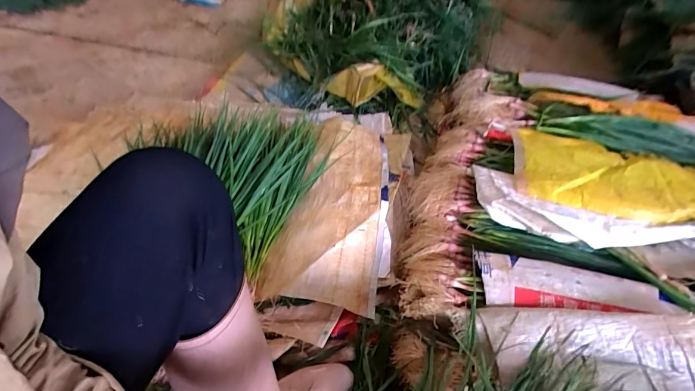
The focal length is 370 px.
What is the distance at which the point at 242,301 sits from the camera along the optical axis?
0.444m

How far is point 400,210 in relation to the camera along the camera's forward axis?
3.039ft

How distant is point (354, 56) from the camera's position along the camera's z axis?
1.341 m

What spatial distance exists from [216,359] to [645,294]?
65.1 cm

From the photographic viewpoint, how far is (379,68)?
122.8 cm

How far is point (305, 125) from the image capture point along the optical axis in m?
1.051

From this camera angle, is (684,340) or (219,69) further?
(219,69)

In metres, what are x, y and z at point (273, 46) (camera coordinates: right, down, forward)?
(-0.324, -0.658, 1.629)

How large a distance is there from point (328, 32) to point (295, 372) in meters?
1.333

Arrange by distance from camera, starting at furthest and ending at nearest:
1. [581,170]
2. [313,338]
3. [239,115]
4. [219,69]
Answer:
1. [219,69]
2. [239,115]
3. [581,170]
4. [313,338]

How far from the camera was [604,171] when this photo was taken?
740mm

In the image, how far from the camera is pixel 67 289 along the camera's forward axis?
304 mm

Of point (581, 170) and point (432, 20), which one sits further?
point (432, 20)

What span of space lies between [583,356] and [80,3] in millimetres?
2193

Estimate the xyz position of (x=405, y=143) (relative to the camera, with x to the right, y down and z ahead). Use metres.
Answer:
(0.169, -0.150, 1.076)

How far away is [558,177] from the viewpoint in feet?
2.420

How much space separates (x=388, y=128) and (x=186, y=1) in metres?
1.304

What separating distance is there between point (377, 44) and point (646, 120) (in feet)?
2.783

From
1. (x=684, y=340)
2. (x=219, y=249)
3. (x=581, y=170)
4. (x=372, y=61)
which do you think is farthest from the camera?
(x=372, y=61)

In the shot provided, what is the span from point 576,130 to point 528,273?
1.509 ft

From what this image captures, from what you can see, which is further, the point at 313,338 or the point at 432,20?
the point at 432,20

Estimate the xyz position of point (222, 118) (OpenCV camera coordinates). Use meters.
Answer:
(-0.336, -0.207, 0.991)

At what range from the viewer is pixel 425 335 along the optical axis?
620mm
